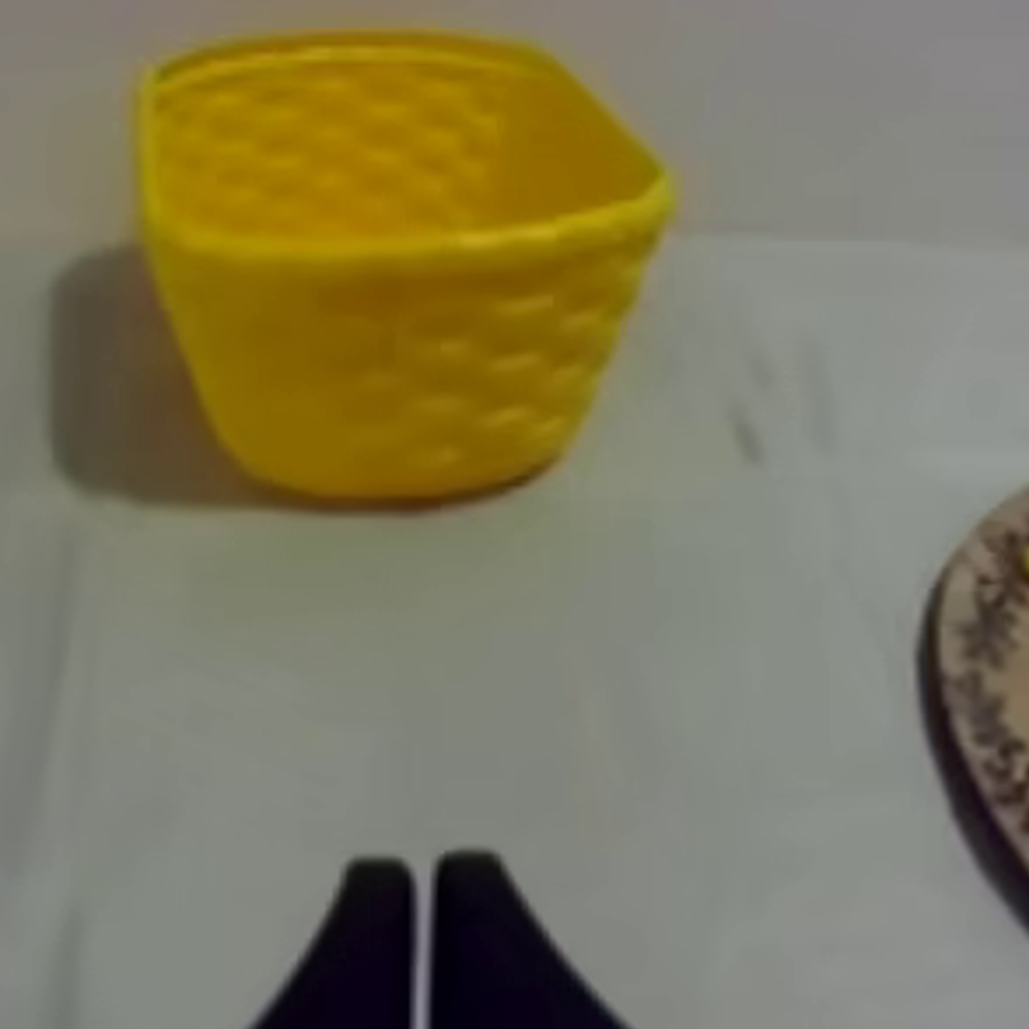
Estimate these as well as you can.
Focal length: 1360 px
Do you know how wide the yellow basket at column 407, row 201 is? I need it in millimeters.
172
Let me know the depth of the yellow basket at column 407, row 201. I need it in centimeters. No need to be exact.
64
